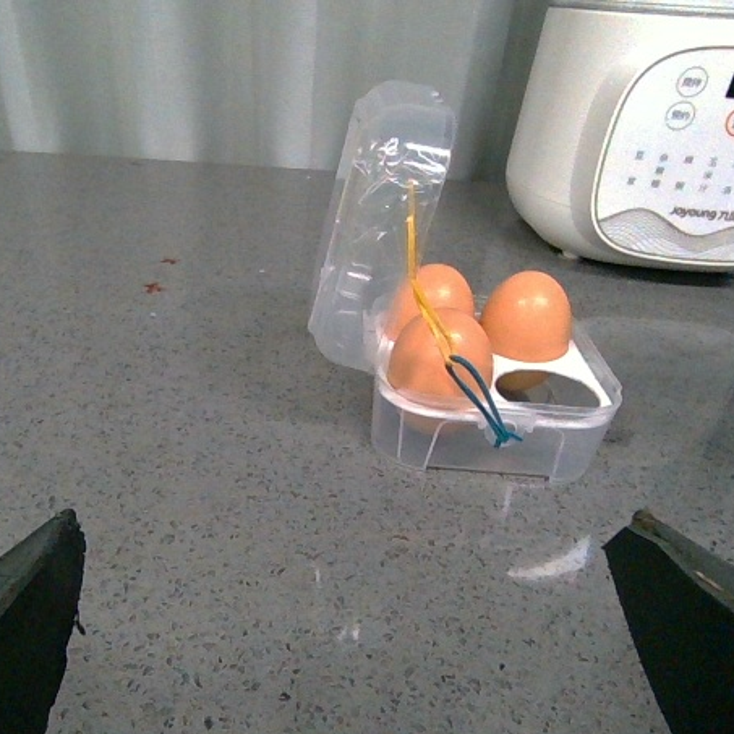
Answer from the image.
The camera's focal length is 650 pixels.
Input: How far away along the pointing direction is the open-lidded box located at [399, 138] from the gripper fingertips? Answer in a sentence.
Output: The gripper's remaining advance to be level with the open-lidded box is 17.6cm.
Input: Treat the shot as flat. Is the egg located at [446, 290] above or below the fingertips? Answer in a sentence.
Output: The egg located at [446, 290] appears above the fingertips in the shot.
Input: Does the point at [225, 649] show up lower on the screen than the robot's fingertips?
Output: Yes.
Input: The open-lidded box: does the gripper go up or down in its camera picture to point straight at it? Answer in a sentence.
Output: Pointing the TCP at the open-lidded box means moving it in the image up.
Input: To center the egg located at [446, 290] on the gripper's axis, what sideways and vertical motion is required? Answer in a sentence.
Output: The in-plane displacement from the gripper axis to the egg located at [446, 290] amounts to 6.2cm right and 3.4cm down.
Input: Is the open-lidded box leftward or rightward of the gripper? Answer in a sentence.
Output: For alignment with the open-lidded box, the direction of travel is right.
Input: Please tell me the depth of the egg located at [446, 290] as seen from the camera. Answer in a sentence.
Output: Seen from the camera, the egg located at [446, 290] lies at a depth of 29.0cm.
